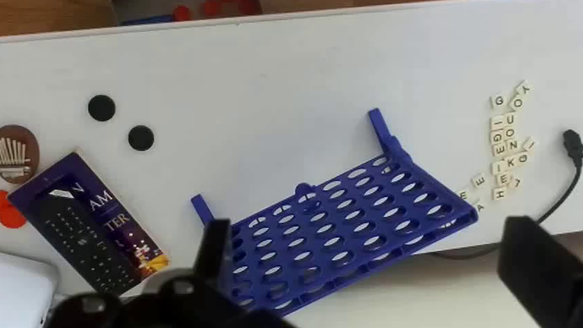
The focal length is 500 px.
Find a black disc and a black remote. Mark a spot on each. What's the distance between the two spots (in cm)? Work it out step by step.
Black disc: at (141, 137), depth ≈ 63.6 cm
Black remote: at (62, 219), depth ≈ 60.0 cm
Offset in the image plane ≈ 13.2 cm
Depth offset = 63.6 - 60.0 = 3.6 cm
Total distance = sqrt(offset in the image plane^2 + depth offset^2) = sqrt(13.2^2 + 3.6^2) = 13.7 cm
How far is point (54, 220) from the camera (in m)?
0.600
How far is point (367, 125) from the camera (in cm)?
67.0
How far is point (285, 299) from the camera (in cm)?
45.5
